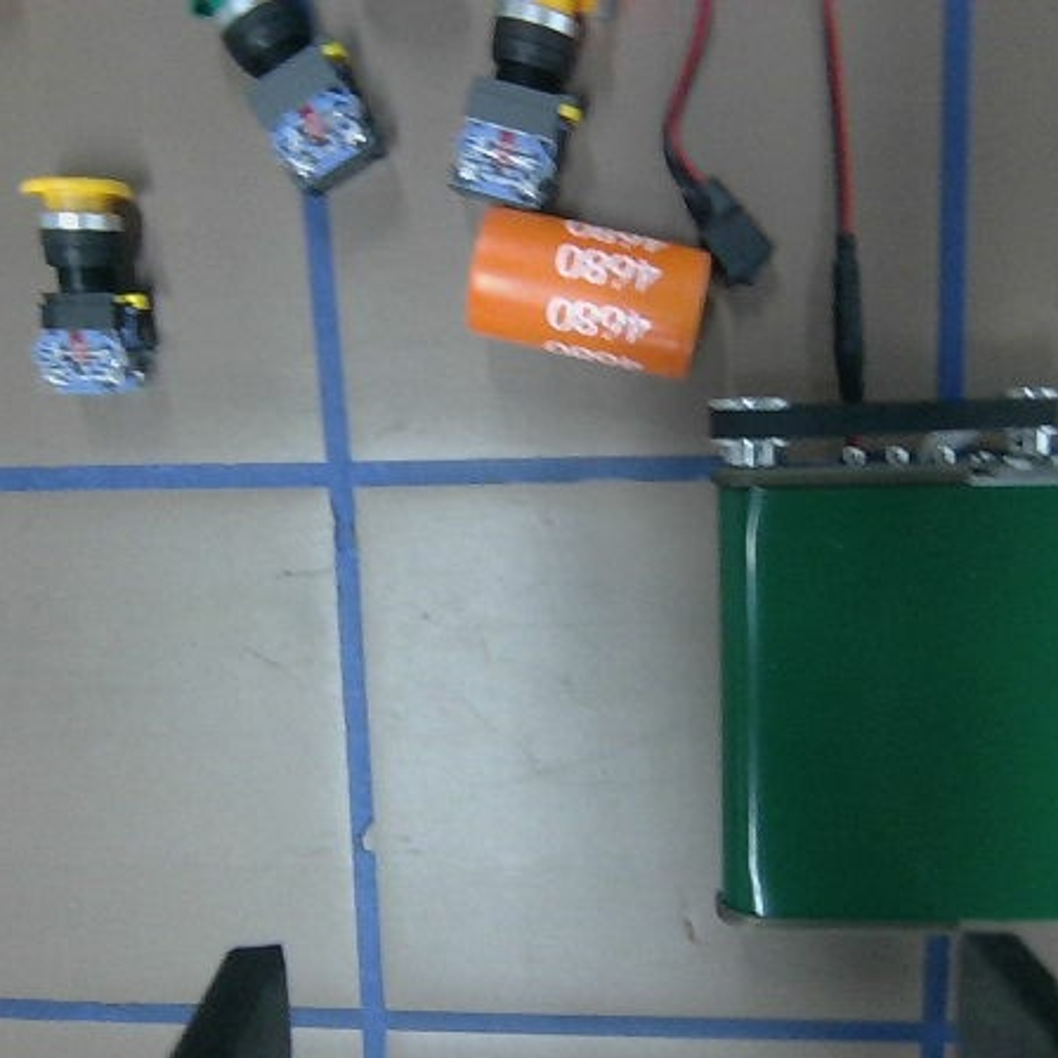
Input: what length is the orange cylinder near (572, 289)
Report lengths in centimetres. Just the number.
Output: 8.0
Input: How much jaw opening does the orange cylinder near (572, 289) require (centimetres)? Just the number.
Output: 4.4
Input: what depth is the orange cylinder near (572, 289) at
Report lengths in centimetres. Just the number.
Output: 37.5
